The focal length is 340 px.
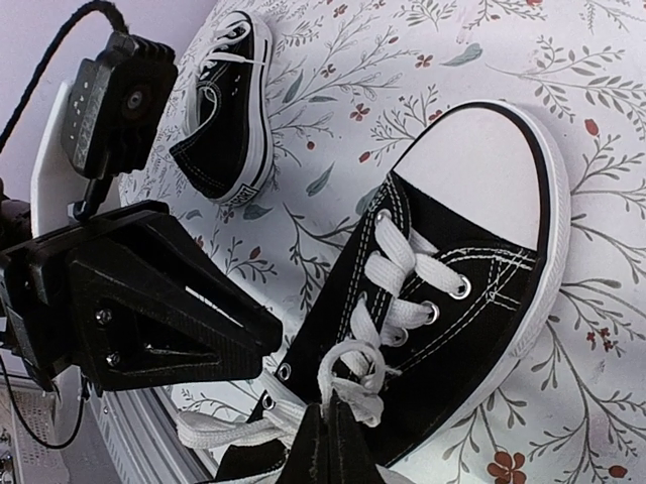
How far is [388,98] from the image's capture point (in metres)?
0.203

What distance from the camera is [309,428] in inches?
3.01

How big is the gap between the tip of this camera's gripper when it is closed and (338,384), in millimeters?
18

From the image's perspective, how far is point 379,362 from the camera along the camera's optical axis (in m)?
0.115

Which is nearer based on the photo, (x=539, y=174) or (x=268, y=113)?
(x=539, y=174)

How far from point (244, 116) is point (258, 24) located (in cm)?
13.8

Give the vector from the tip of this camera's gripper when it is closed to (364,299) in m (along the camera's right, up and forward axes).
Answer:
(0.014, 0.030, 0.035)

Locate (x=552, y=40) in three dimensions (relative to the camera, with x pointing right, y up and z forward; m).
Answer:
(0.127, 0.112, 0.141)

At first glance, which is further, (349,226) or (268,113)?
(268,113)

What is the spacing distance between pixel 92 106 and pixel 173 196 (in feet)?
0.910

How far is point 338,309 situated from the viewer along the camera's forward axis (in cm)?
14.6

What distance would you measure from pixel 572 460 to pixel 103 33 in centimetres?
78.4

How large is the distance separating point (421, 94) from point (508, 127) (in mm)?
89

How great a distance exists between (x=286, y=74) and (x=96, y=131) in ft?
0.726

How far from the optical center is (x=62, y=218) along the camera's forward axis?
12.0cm

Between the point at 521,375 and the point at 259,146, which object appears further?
the point at 259,146

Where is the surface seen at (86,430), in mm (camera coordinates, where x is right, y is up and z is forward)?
(-368, -293, 386)

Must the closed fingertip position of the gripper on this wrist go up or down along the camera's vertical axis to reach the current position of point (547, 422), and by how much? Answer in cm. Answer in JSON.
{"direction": "down", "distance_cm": 2.1}

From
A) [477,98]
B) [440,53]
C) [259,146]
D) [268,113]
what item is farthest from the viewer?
[268,113]

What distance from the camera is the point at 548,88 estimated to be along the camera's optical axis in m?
0.139

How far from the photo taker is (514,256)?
0.105 meters

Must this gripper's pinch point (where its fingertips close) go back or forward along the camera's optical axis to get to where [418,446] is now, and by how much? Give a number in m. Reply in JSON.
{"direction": "forward", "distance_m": 0.021}

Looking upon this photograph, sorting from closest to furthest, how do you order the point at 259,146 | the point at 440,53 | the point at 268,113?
the point at 440,53 → the point at 259,146 → the point at 268,113

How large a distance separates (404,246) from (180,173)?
314mm

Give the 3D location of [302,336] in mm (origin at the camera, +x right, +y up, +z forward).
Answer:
(-10, -45, 155)

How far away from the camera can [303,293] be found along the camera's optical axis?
20.1 cm

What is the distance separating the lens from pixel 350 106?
22.1 cm
